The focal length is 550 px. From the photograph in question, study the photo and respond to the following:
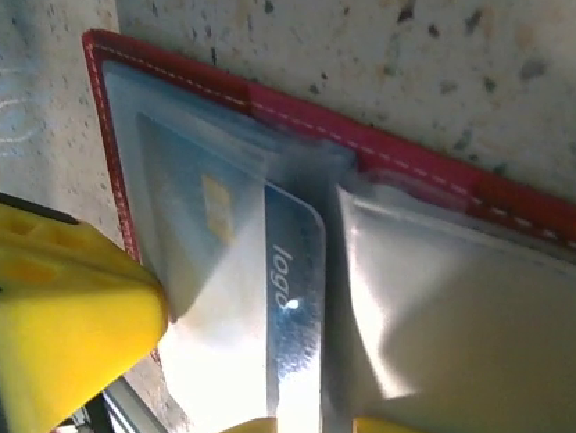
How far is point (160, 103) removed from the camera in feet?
0.34

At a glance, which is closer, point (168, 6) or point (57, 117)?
point (168, 6)

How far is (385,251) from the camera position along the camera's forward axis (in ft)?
0.23

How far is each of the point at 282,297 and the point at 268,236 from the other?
0.01m

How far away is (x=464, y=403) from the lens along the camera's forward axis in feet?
0.23

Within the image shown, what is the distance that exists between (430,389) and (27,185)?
242 millimetres

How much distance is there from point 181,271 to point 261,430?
0.161 feet

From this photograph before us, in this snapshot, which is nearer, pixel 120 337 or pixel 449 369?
pixel 449 369

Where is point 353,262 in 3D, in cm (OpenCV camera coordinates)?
(0.9, 0.7, 7.6)

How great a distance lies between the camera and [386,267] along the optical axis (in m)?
0.07

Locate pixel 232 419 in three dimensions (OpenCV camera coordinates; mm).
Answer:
(-13, 48, 126)

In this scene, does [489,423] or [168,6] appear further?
[168,6]

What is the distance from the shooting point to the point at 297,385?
0.09 m

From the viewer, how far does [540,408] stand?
0.06m

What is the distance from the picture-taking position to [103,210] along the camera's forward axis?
0.18 meters

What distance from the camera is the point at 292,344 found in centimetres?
9.1

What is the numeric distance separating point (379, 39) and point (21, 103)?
0.19 m

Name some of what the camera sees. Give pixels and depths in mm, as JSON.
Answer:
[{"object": "blue card", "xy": [293, 307], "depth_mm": 87}]
